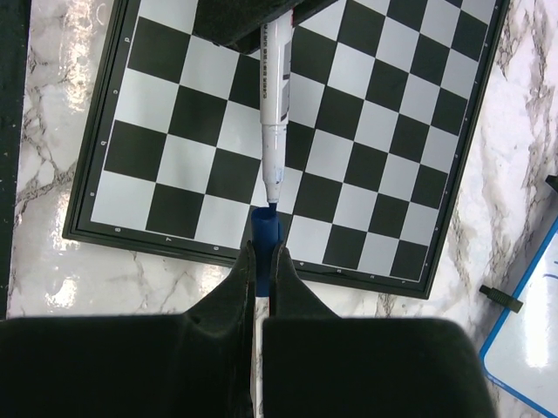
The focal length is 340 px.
- What's the distance to the marker at [275, 114] from the camera position, in centimetres? Round it.
- About 12 centimeters
- What's the distance to the point at [190, 402] from the camera position, in centimetres? Round it.
- About 4 centimeters
- What's the distance to the point at [506, 71] from the camera position, in centimetres? Round it.
- About 35 centimeters
